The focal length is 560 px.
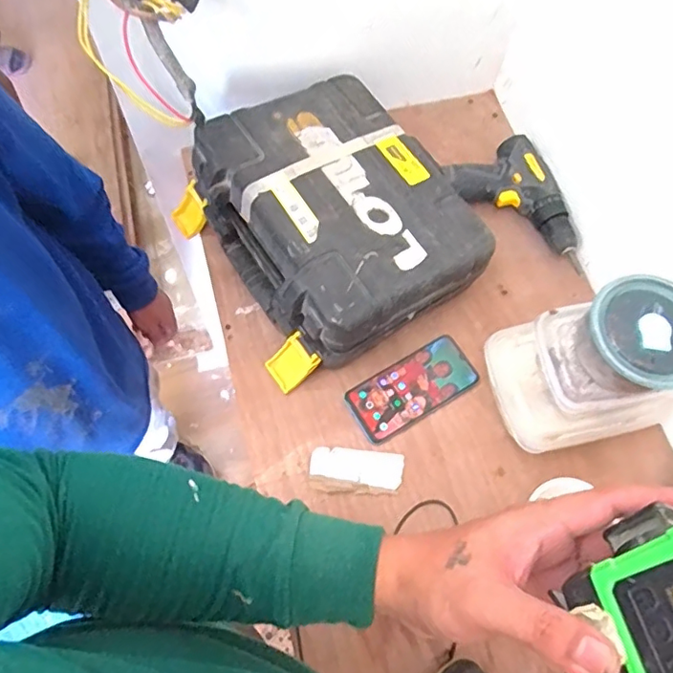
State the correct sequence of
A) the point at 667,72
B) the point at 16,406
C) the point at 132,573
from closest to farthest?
1. the point at 132,573
2. the point at 16,406
3. the point at 667,72

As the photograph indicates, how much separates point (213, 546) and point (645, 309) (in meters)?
0.44

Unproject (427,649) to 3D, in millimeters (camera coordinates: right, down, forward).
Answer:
(96, 330, 586)

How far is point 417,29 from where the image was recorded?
30.83 inches

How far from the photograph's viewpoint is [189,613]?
337mm

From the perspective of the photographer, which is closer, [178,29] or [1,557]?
[1,557]

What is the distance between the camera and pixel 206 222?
2.440 feet

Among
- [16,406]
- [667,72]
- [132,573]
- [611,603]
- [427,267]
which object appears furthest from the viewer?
[667,72]

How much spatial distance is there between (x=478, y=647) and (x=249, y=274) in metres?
0.50

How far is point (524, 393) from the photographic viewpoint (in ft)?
2.09

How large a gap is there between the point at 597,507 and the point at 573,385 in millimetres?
290

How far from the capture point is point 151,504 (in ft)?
1.12

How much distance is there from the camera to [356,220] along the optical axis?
63.4 centimetres

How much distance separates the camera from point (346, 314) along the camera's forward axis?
1.918ft

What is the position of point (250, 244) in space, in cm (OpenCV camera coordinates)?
(-10.8, -11.7, 70.5)

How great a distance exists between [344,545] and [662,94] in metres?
0.80

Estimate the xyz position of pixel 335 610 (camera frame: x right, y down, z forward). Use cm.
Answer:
(-0.1, 16.5, 33.5)

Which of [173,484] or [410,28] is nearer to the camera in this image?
[173,484]

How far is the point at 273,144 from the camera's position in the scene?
0.67 meters

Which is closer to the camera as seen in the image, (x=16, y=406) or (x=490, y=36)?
(x=16, y=406)

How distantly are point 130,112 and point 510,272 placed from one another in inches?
21.92

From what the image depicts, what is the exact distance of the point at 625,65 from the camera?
0.79 metres

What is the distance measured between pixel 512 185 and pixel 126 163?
50.36 inches
